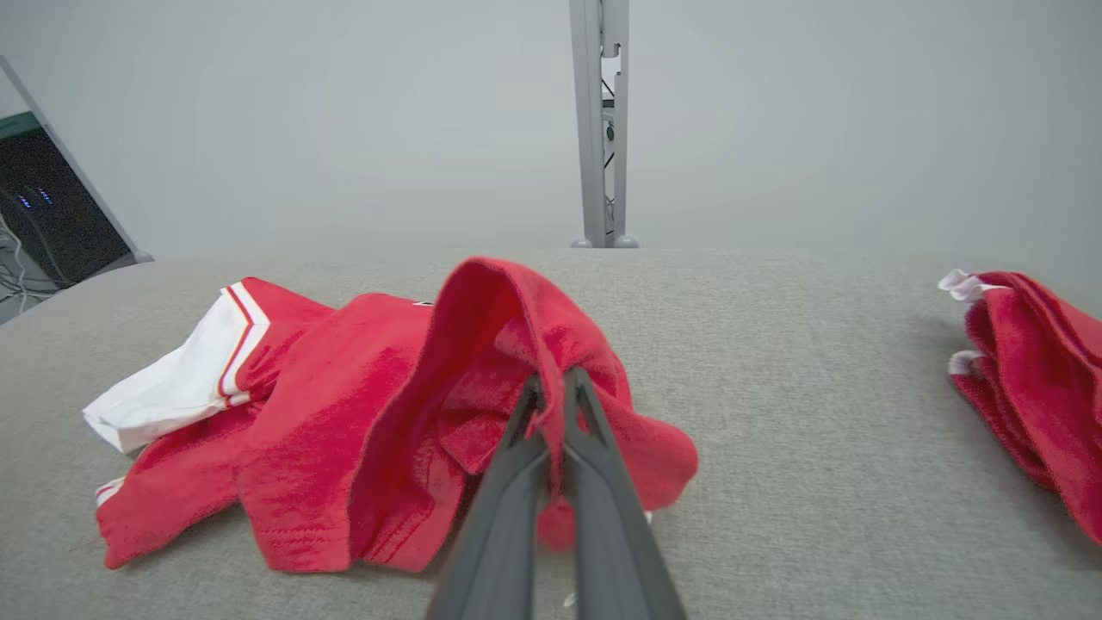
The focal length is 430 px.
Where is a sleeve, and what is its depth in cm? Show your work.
Pixel: (219, 373)
Edges: (119, 450), (298, 295)
Apparent size = √((298 − 119)² + (450 − 295)²) = 237 px
True size ≈ 14.1 cm
Distance = focal length × true size / apparent size = 430 × 14.1 / 237 = 25.6 cm
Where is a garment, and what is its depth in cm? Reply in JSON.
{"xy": [1019, 381], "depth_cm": 18.2}
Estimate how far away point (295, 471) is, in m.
0.181
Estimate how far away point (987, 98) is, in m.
0.479
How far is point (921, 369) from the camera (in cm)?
23.8
